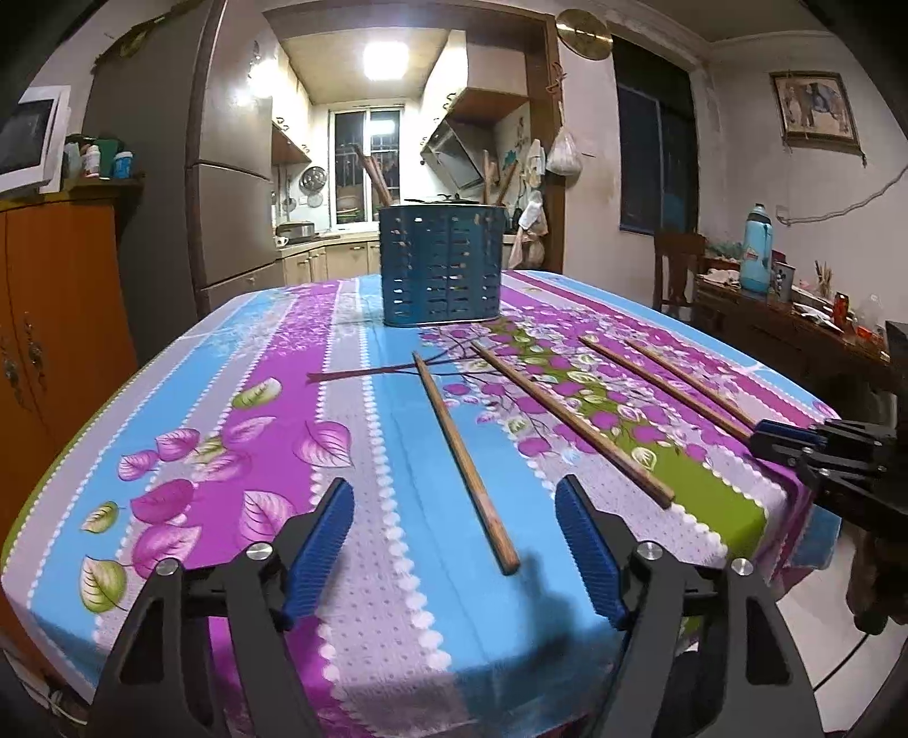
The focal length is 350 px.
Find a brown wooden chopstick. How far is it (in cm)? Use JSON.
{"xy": [503, 549], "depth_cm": 12.6}
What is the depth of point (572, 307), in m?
0.495
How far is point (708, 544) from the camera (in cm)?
11.7
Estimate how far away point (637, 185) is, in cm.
154.3
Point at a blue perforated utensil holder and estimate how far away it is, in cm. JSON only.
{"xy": [440, 252], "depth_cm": 36.5}
